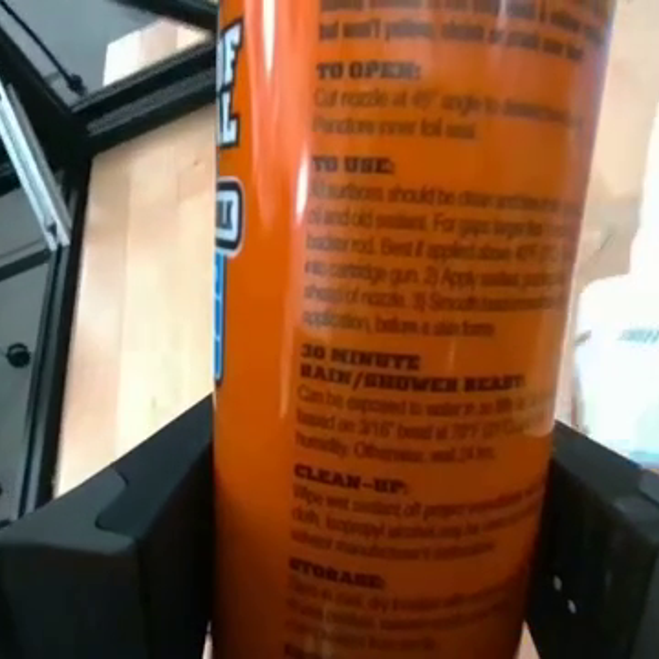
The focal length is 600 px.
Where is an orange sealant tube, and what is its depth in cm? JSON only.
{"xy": [407, 107], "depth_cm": 5.9}
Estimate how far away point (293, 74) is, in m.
0.062
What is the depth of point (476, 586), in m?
0.069
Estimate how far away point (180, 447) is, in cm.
7.9
